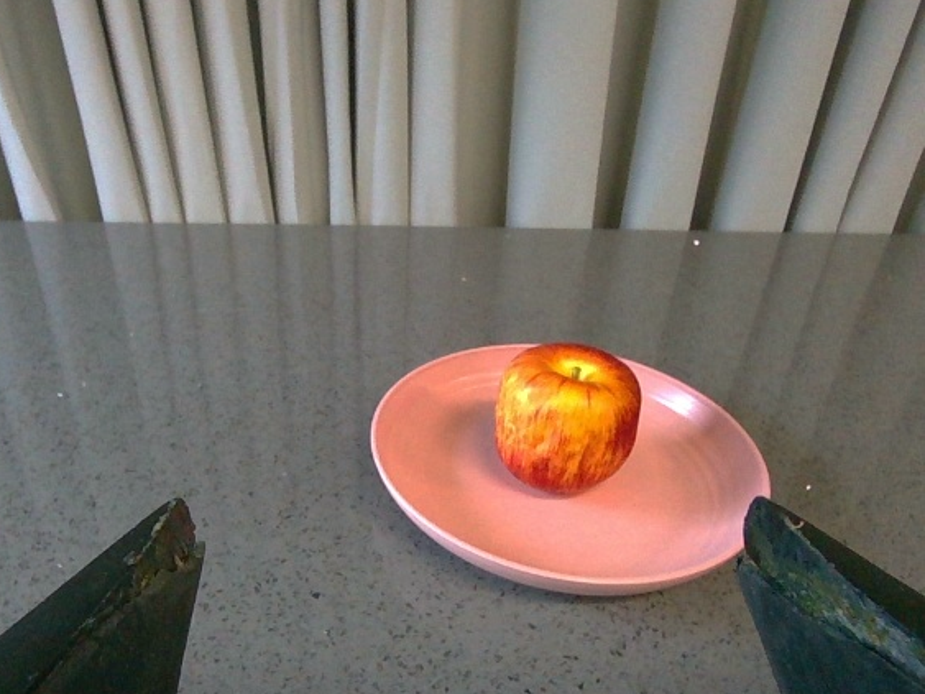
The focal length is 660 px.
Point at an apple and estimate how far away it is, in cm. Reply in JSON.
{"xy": [567, 416], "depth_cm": 29.1}
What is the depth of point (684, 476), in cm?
33.4
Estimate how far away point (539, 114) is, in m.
0.668
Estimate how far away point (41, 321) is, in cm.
50.6
